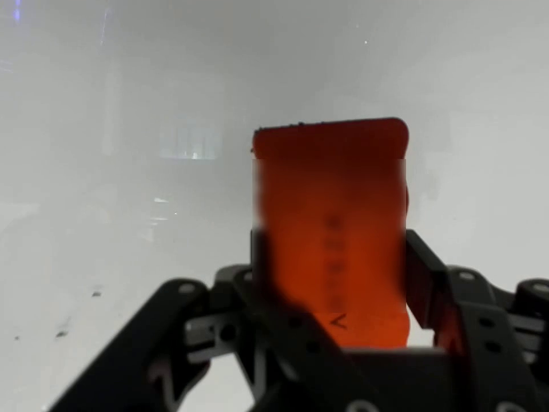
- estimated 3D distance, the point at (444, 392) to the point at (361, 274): 7.4 cm
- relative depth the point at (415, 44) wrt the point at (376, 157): 16.8 cm
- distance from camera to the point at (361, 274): 15.8 cm
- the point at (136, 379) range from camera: 8.4 cm
